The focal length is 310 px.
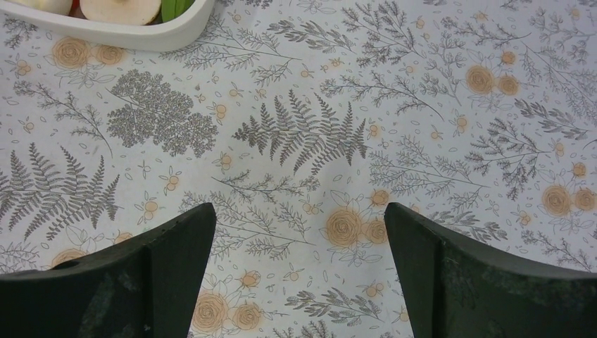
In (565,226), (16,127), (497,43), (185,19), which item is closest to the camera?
(185,19)

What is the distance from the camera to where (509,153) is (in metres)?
0.385

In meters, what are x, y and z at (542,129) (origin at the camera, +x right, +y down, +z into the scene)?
(0.317, -0.056, 0.395)

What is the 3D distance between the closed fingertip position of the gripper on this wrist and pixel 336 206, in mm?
206

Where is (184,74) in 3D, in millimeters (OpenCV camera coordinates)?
(-136, -114, 352)

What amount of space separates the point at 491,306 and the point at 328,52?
35.7cm

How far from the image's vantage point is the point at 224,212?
33.6 cm

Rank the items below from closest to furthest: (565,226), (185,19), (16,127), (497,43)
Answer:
(185,19)
(16,127)
(565,226)
(497,43)

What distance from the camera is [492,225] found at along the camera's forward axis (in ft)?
1.211

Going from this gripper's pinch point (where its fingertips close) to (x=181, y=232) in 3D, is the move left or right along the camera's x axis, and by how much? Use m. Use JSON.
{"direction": "left", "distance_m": 0.043}

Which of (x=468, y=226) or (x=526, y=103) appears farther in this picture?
(x=526, y=103)

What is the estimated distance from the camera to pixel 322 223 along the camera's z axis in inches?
13.64

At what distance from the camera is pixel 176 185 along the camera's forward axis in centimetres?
33.4

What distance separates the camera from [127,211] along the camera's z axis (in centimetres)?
32.4

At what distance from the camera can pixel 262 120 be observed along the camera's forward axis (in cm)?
35.5

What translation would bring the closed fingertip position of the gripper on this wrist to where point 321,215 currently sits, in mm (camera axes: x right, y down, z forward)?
(23, 30, 198)

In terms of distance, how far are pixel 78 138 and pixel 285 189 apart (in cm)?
23.3

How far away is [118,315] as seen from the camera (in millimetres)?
72

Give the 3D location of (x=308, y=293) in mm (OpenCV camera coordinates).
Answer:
(8, 133, 334)

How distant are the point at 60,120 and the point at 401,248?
1.237ft

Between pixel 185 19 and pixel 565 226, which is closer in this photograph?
pixel 185 19

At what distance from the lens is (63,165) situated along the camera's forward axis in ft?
1.061

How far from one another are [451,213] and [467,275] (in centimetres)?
32.0

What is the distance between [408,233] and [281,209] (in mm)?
233

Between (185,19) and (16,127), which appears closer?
(185,19)

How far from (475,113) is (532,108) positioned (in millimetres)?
83

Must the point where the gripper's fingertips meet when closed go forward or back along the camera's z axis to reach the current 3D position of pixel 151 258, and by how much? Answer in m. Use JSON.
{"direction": "back", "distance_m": 0.061}
